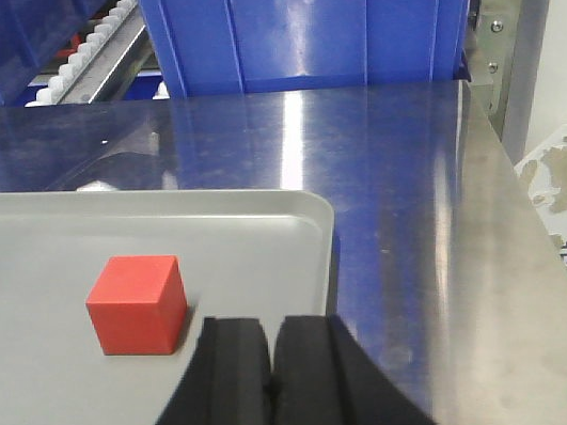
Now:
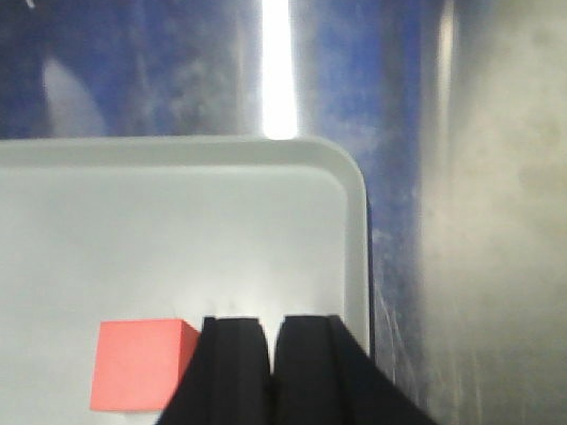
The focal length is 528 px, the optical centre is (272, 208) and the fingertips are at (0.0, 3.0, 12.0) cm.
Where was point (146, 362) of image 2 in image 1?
[141, 279]
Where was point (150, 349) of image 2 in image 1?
[147, 273]
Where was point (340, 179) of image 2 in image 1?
[319, 223]
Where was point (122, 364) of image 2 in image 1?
[123, 278]
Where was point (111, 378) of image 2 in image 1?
[110, 286]
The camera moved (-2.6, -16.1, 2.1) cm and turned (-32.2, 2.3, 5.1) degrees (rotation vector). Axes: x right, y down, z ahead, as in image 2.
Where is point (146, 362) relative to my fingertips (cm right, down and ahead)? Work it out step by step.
Match in image 1: (141, 279)
Lens distortion: small
Corrected for the turn = (141, 279) rotated by (32.2, -2.3, -5.1) degrees = (99, -19)
Parallax in y = -19 - 362 = -381 px
Pixels from centre = -19 - 208 = -227 px
Depth = (focal length * move down - pixels from centre * move ahead) / parallax = (528 * (-16.1) - (-227) * 2.1) / (-381) = (-8500.8 - (-476.7)) / (-381) = -8024.1 / (-381) = 21.1 cm
Right of the camera = (x - centre x) * depth / focal length = (146 - 272) * 21.1 / 528 = -5.0 cm
Down from the camera = (y - centre y) * depth / focal length = (362 - 208) * 21.1 / 528 = 6.2 cm
Offset = (right, down, depth) - fingertips = (-5.0, 6.2, 21.1) - (0.0, 3.0, 12.0) = (-5.0, 3.2, 9.1) cm
Between the fingers? no
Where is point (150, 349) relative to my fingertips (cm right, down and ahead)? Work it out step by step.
Match in image 1: (147, 273)
Lens distortion: small
Corrected for the turn = (147, 273) rotated by (32.2, -2.3, -5.1) degrees = (104, -27)
Parallax in y = -27 - 349 = -376 px
Pixels from centre = -27 - 208 = -235 px
Depth = (focal length * move down - pixels from centre * move ahead) / parallax = (528 * (-16.1) - (-235) * 2.1) / (-376) = (-8500.8 - (-493.5)) / (-376) = -8007.3 / (-376) = 21.3 cm
Right of the camera = (x - centre x) * depth / focal length = (150 - 272) * 21.3 / 528 = -4.9 cm
Down from the camera = (y - centre y) * depth / focal length = (349 - 208) * 21.3 / 528 = 5.7 cm
Offset = (right, down, depth) - fingertips = (-4.9, 5.7, 21.3) - (0.0, 3.0, 12.0) = (-4.9, 2.7, 9.3) cm
Between the fingers? no
